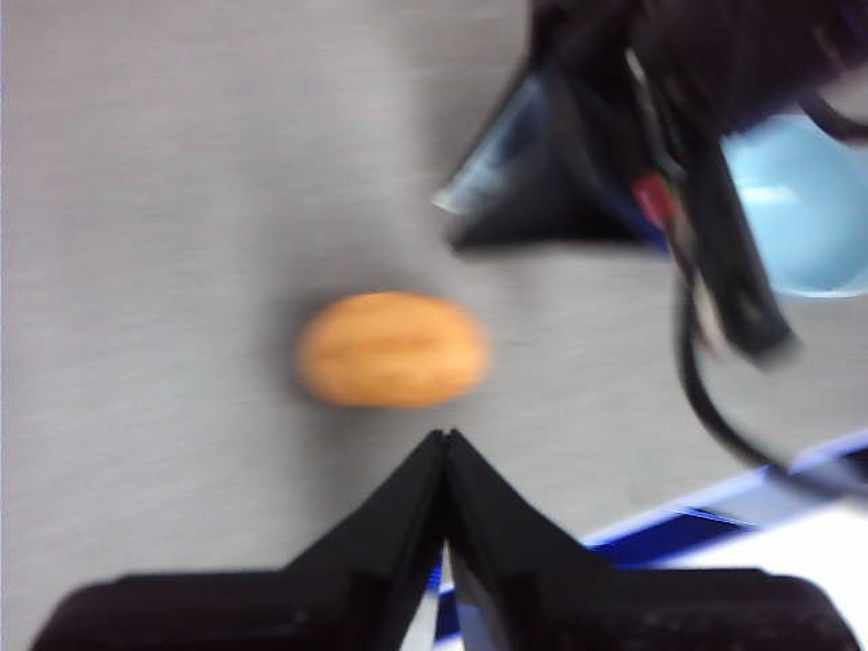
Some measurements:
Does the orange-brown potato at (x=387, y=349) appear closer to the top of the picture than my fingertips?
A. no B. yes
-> B.
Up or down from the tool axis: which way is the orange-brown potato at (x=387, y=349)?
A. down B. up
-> A.
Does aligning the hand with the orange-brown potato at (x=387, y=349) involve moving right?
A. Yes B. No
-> B.
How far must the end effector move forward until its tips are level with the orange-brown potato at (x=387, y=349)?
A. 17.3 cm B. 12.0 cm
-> A.
